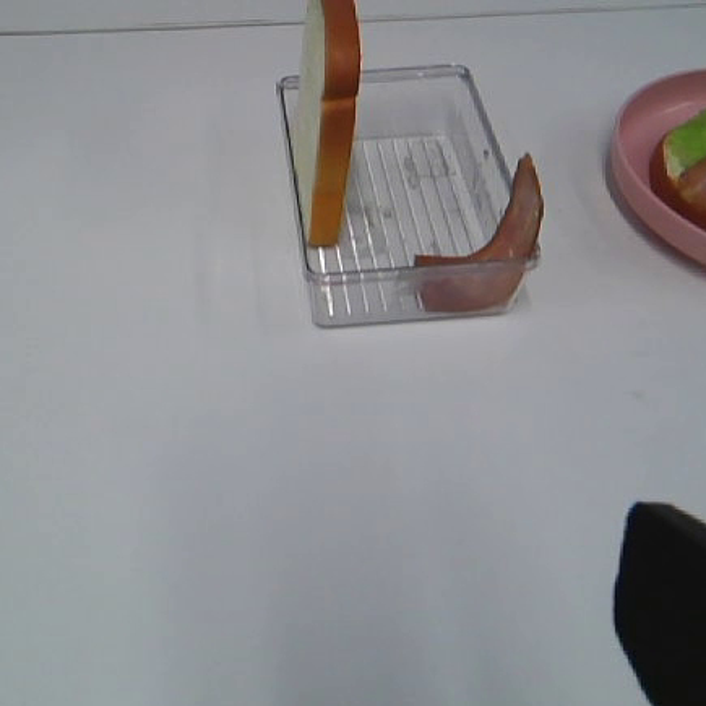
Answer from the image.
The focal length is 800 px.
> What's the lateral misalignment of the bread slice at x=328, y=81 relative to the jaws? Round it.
Right 2 centimeters
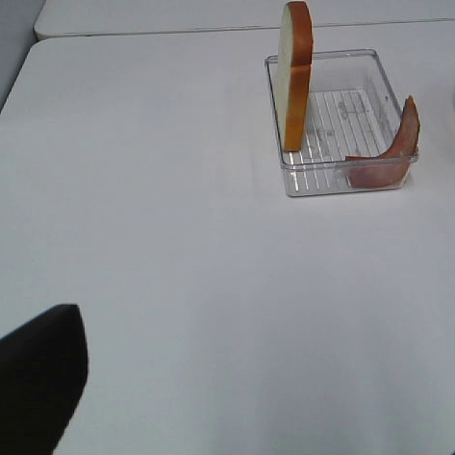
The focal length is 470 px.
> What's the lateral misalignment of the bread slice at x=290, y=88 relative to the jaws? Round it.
Right 2 centimeters
